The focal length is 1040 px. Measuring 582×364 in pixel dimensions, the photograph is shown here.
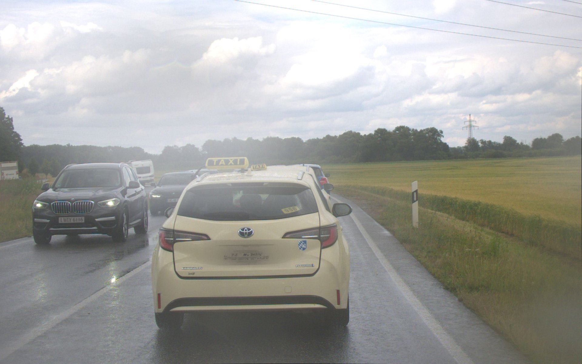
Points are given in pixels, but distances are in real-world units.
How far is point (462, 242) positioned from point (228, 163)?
32.0ft

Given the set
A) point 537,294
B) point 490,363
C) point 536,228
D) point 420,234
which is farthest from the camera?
point 536,228

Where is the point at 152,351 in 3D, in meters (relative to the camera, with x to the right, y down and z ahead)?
(-1.11, 1.41, 8.50)

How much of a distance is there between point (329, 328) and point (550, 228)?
1690cm

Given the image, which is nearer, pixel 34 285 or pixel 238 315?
pixel 238 315

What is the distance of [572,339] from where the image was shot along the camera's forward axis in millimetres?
8747

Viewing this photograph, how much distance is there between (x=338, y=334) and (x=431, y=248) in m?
8.38

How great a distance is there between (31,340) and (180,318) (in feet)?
4.97

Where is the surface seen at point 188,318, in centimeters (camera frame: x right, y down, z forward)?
(-82, 113, 842)

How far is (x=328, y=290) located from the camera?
27.5 feet

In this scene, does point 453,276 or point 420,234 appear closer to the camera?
point 453,276

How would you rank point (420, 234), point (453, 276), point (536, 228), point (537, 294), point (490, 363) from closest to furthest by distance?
point (490, 363), point (537, 294), point (453, 276), point (420, 234), point (536, 228)

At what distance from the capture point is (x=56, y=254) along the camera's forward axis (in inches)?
727

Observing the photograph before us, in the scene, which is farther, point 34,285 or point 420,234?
point 420,234

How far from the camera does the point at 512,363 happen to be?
313 inches

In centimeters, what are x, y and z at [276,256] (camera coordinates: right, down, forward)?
(-10, 63, 847)

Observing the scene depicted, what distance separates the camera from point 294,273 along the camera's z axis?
27.6 ft

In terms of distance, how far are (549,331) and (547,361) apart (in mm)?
1267

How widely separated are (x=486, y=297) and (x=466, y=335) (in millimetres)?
2330

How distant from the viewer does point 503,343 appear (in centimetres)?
866

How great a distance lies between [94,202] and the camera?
843 inches

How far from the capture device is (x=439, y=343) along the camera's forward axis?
8.64 metres

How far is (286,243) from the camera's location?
8.39 metres
